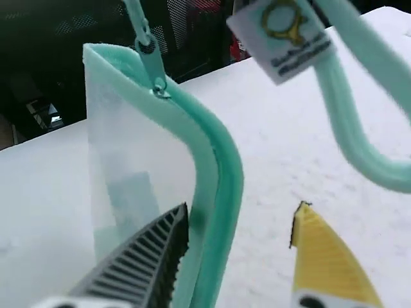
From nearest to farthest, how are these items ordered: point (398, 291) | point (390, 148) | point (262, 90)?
point (398, 291)
point (390, 148)
point (262, 90)

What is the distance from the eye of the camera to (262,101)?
1.438 ft

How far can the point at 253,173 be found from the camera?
345 millimetres

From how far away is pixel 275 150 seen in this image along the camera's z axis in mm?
365

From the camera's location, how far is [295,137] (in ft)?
1.228

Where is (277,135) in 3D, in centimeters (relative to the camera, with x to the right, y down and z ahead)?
(9.5, -2.6, 38.2)

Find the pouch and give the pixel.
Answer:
(128, 168)

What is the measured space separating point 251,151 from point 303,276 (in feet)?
0.967

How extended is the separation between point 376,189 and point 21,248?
15.60 inches

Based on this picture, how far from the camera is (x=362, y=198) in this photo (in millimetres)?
296

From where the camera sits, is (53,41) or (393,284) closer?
(393,284)

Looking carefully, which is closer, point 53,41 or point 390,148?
point 390,148

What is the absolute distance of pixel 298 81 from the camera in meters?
0.457

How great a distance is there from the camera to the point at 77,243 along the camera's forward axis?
324mm

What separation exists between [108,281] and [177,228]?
0.116 ft

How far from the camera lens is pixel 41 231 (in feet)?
1.136

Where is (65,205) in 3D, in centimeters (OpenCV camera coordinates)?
(-17.7, 6.2, 36.7)

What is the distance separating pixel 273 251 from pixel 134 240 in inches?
7.84
